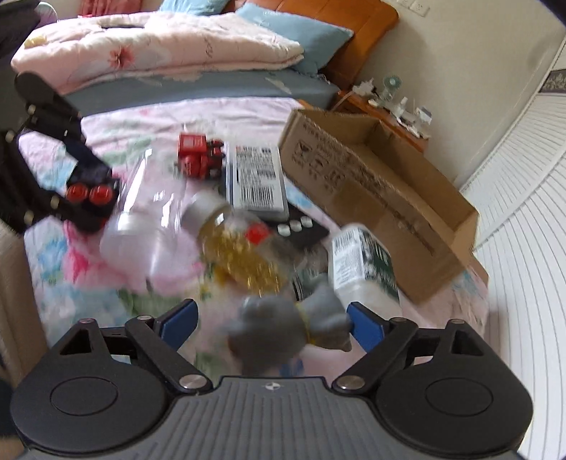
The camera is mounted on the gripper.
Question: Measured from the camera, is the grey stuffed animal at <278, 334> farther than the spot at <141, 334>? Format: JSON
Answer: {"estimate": true}

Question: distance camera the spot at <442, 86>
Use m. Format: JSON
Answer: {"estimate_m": 1.116}

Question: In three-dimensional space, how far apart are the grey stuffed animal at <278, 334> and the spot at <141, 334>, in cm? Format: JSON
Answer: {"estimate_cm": 6.3}

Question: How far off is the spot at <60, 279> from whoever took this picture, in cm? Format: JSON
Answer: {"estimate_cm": 13.8}

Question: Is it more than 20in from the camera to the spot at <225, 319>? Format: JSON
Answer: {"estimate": false}

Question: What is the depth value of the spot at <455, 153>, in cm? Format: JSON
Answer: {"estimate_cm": 125.4}

